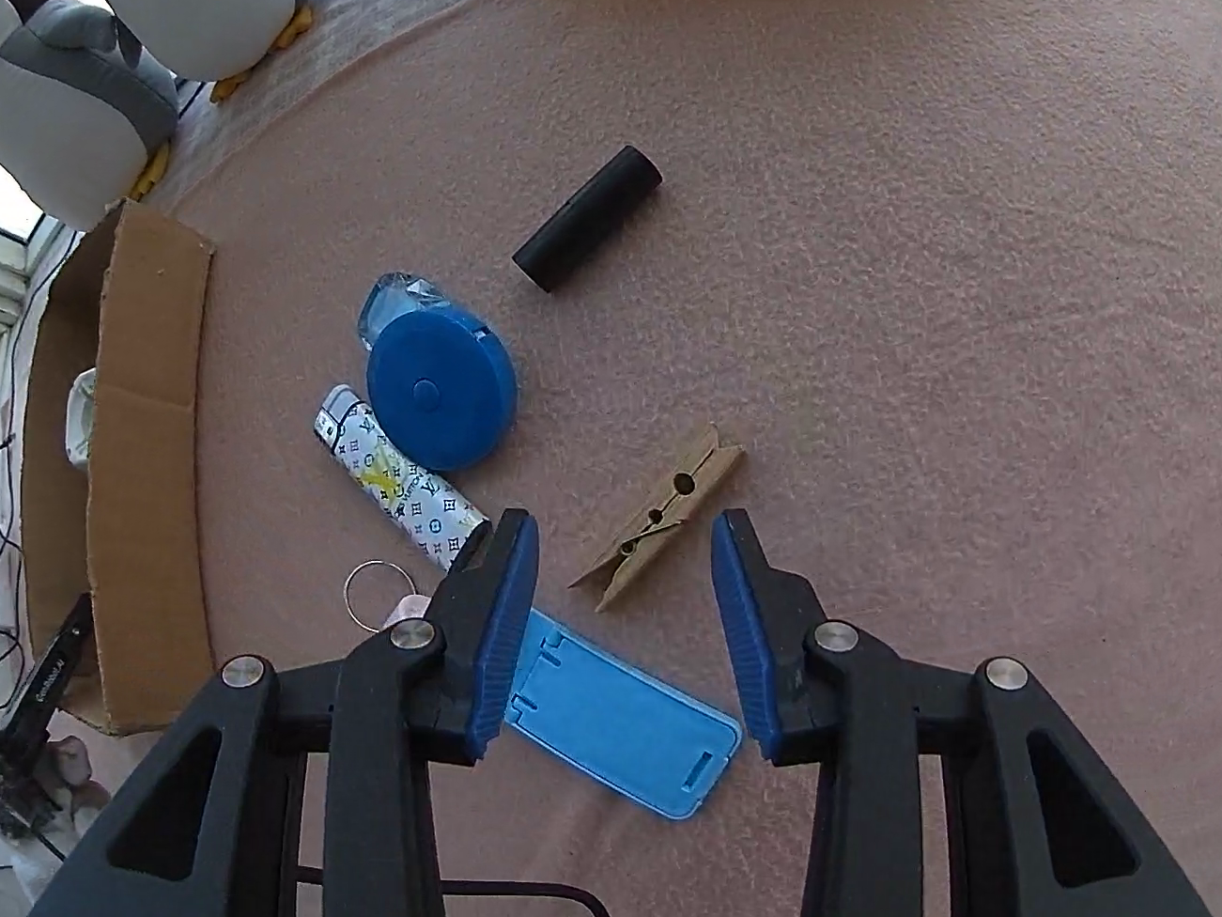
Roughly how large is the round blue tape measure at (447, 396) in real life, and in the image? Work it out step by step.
Actual size ≈ 4.9 cm
Opposite edges: (406, 313), (479, 460)
Size in pixels = √((479 - 406)² + (460 - 313)²) = 164 px
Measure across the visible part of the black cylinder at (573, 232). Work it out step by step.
Actual size ≈ 5.1 cm
Opposite edges: (529, 276), (647, 159)
Size in pixels = √((647 - 529)² + (276 - 159)²) = 166 px
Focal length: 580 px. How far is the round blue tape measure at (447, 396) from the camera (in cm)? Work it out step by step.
Distance from the camera = focal length × actual size / size in pixels = 580 × 4.9 / 164 = 17.3 cm
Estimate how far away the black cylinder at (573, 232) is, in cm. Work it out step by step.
Distance from the camera = focal length × actual size / size in pixels = 580 × 5.1 / 166 = 17.8 cm
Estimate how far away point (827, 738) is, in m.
0.06
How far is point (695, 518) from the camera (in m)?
0.15
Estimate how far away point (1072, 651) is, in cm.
11.1
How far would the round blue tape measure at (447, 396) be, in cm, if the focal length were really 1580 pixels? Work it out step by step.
Distance from the camera = focal length × actual size / size in pixels = 1580 × 4.9 / 164 = 47.2 cm
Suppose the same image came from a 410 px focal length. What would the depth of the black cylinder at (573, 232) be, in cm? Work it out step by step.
Distance from the camera = focal length × actual size / size in pixels = 410 × 5.1 / 166 = 12.6 cm
